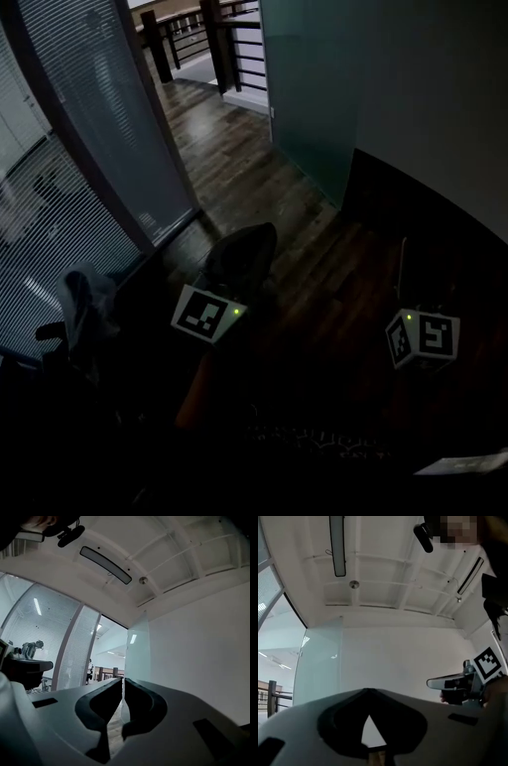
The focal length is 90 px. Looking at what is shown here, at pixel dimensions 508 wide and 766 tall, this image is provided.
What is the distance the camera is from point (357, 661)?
5.452 feet

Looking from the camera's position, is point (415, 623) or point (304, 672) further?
point (415, 623)

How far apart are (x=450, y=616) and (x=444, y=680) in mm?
4734

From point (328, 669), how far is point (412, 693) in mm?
1540

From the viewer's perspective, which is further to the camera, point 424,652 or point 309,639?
point 424,652

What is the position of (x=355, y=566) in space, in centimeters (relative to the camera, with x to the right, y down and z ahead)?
(-58.4, -176.7, 170.7)

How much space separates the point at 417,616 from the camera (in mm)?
3051

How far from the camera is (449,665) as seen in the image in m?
2.129

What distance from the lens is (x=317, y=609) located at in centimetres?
192.9

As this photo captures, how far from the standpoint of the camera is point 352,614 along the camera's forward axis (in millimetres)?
2487

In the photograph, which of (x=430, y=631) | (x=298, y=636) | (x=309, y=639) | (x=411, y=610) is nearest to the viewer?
(x=309, y=639)

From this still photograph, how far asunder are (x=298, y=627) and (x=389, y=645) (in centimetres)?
256.0

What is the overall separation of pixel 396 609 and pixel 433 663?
1.996 m

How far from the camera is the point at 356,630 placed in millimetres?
2032

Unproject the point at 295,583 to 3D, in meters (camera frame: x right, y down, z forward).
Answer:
(-1.388, -0.983, 0.928)

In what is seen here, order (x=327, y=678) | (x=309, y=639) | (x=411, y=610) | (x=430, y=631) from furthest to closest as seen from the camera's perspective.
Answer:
(x=411, y=610) → (x=430, y=631) → (x=309, y=639) → (x=327, y=678)

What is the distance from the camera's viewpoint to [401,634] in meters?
2.245

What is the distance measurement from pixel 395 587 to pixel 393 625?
1152 mm

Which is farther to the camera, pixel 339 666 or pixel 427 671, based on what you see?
pixel 427 671

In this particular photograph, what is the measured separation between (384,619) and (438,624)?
6.827 ft

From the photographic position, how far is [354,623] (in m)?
2.306

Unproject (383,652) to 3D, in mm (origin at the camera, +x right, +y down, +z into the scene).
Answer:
(15, 238, 1880)

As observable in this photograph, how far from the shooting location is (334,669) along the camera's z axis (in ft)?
3.553
